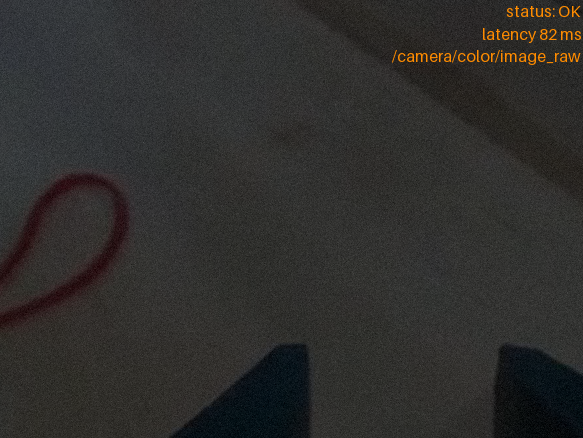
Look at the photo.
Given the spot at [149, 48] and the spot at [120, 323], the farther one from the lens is the spot at [149, 48].
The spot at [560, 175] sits 21 cm from the camera.
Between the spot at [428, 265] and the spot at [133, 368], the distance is 8 cm.
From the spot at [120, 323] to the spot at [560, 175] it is 12 cm.
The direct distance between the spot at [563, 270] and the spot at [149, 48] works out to 14 cm.
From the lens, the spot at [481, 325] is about 20 cm away.
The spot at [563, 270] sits 20 cm from the camera.
